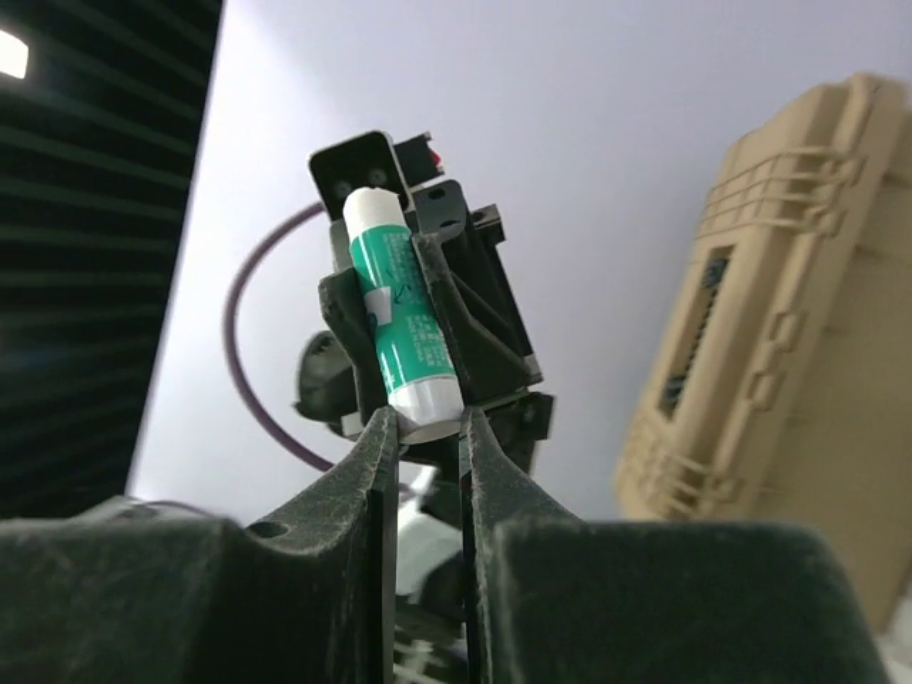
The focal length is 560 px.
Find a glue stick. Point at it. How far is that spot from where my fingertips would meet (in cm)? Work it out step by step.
Where the fingertips would meet: at (438, 419), depth ≈ 14.9 cm
Glue stick: at (419, 376), depth ≈ 14.3 cm
Forward = object depth - fingertip depth = 14.3 - 14.9 = -0.6 cm
Right of the fingertips ≈ -0.5 cm
Down from the fingertips ≈ -1.2 cm
Total distance = √(forward² + right² + down²) = √((-0.6)² + (-0.5)² + (-1.2)²) = 1.4 cm
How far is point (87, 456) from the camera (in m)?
2.62
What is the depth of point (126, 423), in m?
2.74
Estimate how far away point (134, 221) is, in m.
2.29
